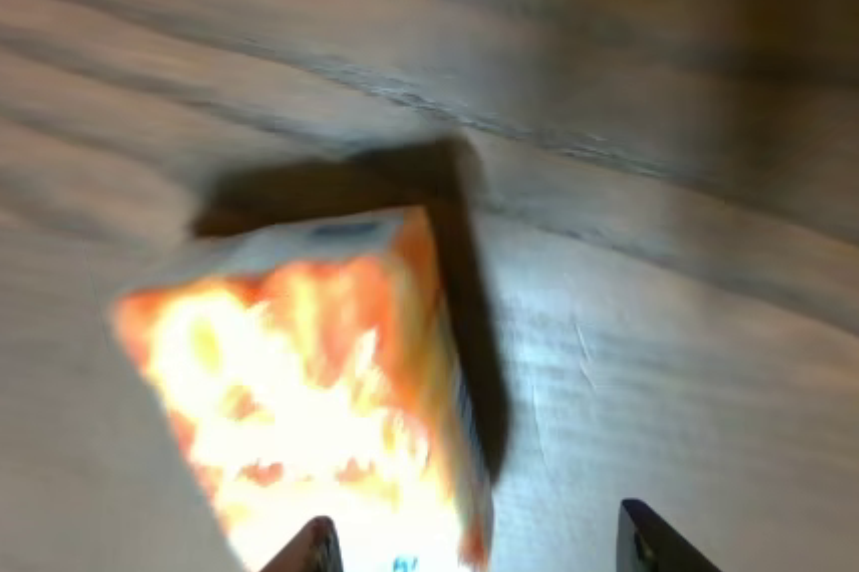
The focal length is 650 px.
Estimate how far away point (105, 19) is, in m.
0.11
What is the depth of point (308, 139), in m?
0.11
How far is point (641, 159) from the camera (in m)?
0.10
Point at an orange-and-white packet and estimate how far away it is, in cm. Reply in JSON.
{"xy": [281, 330], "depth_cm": 10.4}
